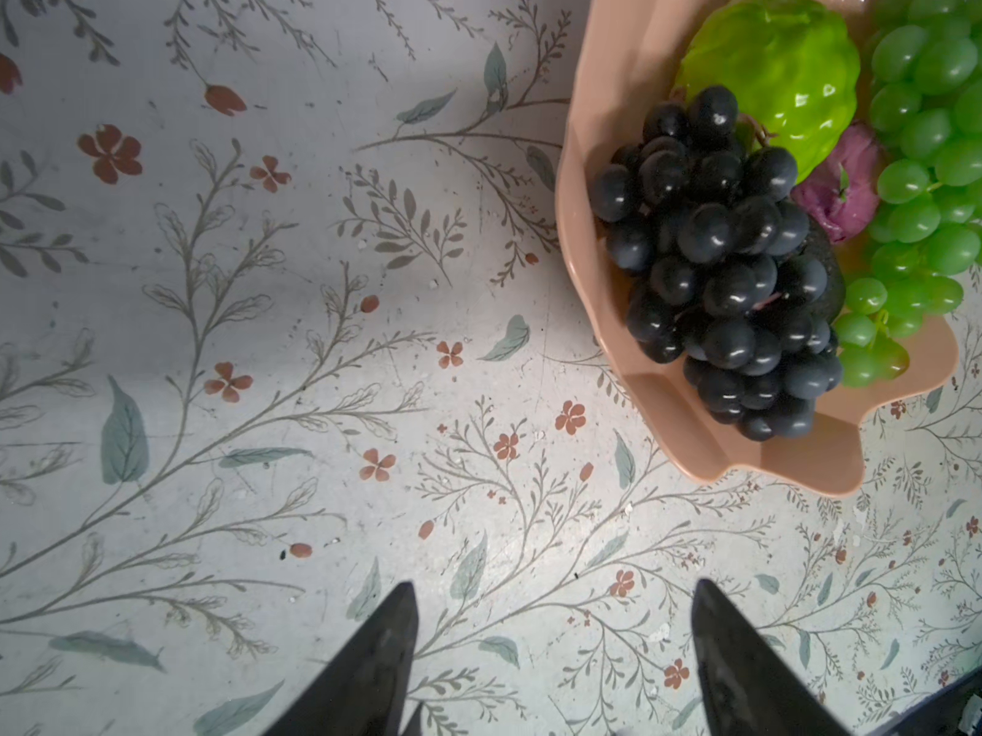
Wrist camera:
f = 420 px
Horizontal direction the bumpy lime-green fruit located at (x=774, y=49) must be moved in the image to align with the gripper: left.
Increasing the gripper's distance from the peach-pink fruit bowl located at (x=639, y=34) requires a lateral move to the left.
